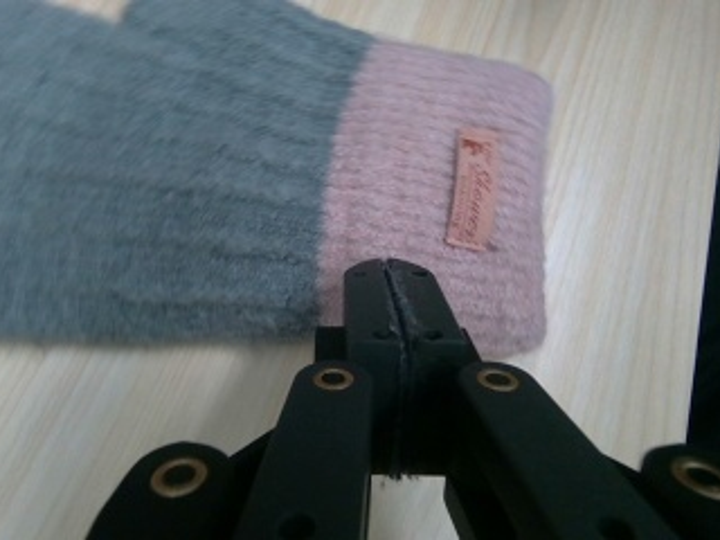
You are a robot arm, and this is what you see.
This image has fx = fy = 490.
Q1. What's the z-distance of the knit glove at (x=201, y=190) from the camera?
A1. Looks like 12.4 cm.

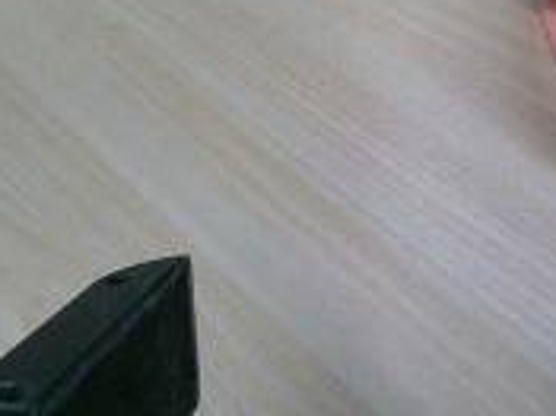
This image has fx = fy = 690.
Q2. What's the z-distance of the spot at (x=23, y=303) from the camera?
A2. Looks like 17.1 cm.

